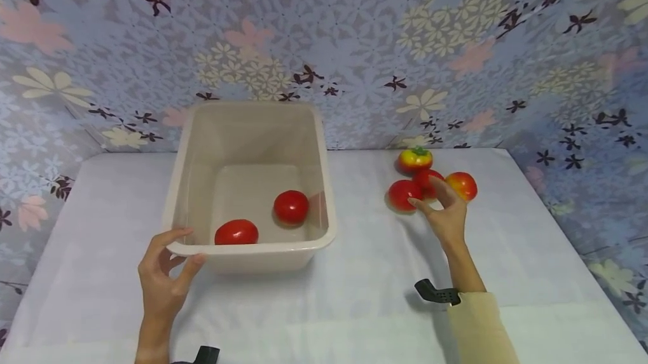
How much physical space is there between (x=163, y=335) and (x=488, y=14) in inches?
25.16

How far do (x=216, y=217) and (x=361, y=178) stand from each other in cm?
32.8

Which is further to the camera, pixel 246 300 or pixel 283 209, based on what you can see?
pixel 283 209

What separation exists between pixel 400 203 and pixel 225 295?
0.389 metres

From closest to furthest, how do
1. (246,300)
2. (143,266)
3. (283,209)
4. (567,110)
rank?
(143,266) → (246,300) → (283,209) → (567,110)

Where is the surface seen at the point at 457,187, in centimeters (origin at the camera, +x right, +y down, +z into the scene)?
(27.1, 1.3, 63.2)

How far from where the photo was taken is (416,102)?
59.4cm

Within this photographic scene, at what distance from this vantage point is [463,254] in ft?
1.607

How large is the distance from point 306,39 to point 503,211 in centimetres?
58.6

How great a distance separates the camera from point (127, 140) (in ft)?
2.064

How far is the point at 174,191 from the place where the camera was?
1.384 ft

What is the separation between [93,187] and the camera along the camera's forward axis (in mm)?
603

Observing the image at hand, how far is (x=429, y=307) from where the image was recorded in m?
0.532

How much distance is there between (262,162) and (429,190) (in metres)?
0.368

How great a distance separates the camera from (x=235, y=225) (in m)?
0.536

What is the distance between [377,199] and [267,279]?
0.300 m

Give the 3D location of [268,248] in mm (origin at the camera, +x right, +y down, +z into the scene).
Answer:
(-77, 102, 422)

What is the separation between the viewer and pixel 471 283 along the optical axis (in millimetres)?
462

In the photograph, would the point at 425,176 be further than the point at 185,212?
Yes

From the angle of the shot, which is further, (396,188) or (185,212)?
(396,188)

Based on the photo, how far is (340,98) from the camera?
1.867 feet

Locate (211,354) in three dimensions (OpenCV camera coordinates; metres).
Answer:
(-0.150, 0.255, 0.397)

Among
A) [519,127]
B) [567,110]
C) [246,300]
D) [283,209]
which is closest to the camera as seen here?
[246,300]
